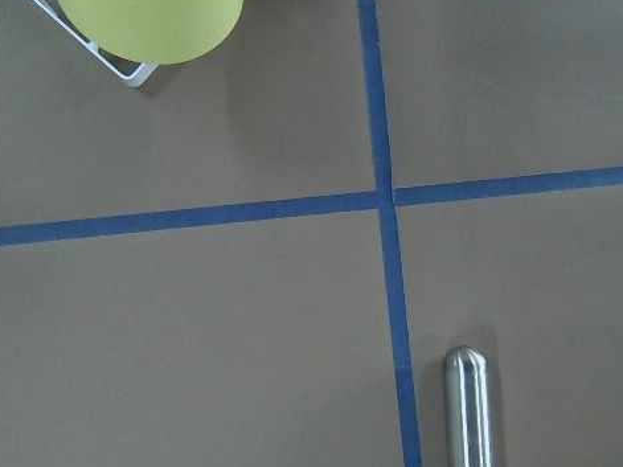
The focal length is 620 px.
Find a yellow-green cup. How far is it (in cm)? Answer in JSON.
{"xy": [160, 15], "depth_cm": 22.4}
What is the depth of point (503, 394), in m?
0.34
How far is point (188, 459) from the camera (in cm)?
32.9
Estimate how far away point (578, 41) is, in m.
0.34
